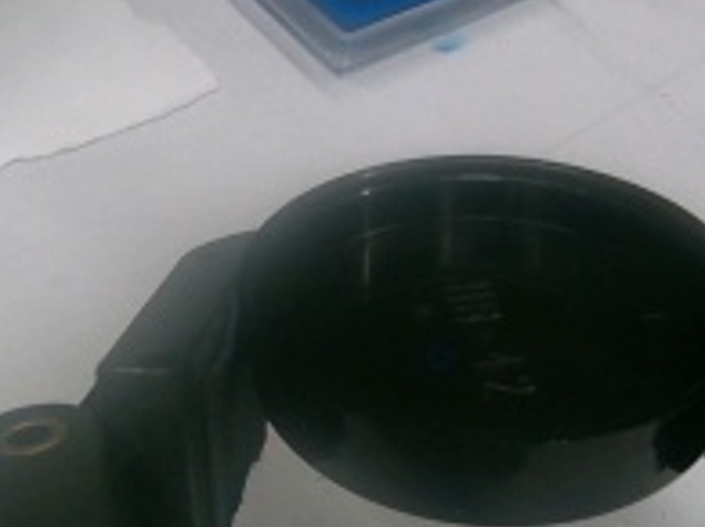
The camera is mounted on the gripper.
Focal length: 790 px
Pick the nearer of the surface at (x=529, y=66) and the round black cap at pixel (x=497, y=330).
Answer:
The nearer one is the round black cap at pixel (x=497, y=330).
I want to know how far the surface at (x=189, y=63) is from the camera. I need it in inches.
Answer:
About 8.1 in from the camera.
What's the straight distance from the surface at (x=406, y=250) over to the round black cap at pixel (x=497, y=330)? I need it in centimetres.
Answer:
They're about 1.4 cm apart.
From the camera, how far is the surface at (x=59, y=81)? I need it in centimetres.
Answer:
The surface at (x=59, y=81) sits about 19.4 cm away.
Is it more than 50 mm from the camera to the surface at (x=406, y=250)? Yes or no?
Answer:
yes
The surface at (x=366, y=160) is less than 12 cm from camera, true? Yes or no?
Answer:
no
